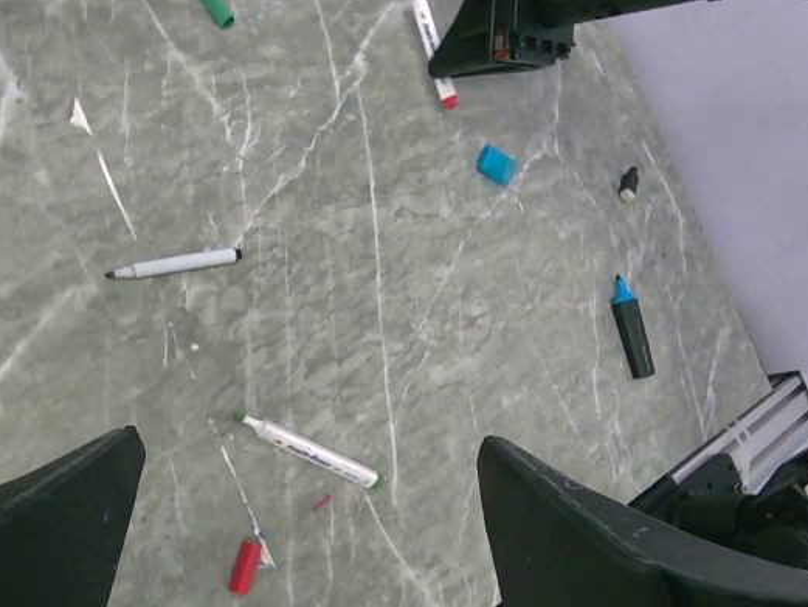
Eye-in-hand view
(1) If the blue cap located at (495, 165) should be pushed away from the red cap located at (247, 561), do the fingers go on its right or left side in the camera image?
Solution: left
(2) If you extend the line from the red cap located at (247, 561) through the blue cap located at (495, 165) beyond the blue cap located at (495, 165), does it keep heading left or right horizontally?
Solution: right
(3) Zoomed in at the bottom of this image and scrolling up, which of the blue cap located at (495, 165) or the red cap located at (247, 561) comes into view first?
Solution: the red cap
